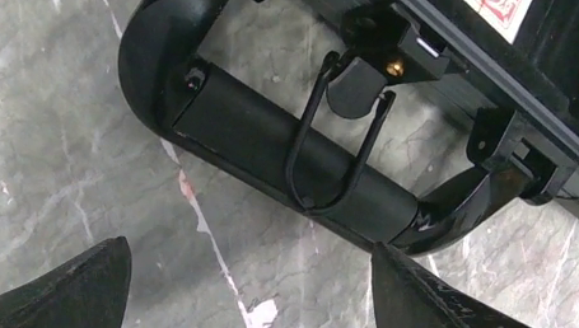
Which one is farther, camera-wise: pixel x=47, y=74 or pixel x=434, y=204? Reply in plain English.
Between pixel x=47, y=74 and pixel x=434, y=204, the one lying at greater depth is pixel x=434, y=204.

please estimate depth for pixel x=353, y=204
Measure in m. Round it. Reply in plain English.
From the look of it, pixel x=353, y=204 is 0.18 m from the camera.

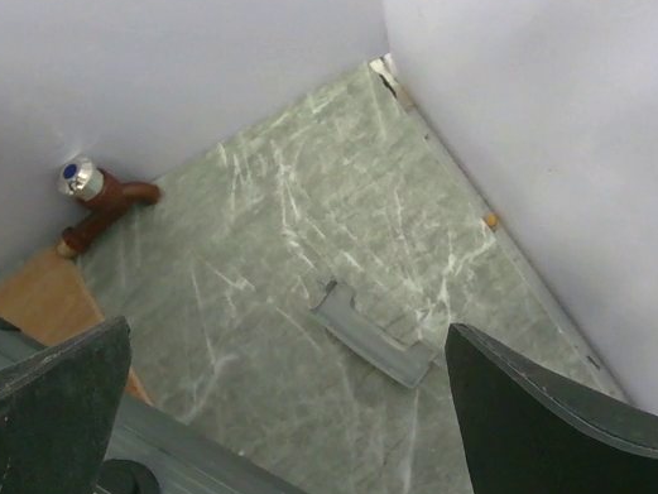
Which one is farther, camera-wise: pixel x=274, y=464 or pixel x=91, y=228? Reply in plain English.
Between pixel x=274, y=464 and pixel x=91, y=228, the one lying at greater depth is pixel x=91, y=228.

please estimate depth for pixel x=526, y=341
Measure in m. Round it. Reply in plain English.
From the look of it, pixel x=526, y=341 is 0.42 m from the camera.

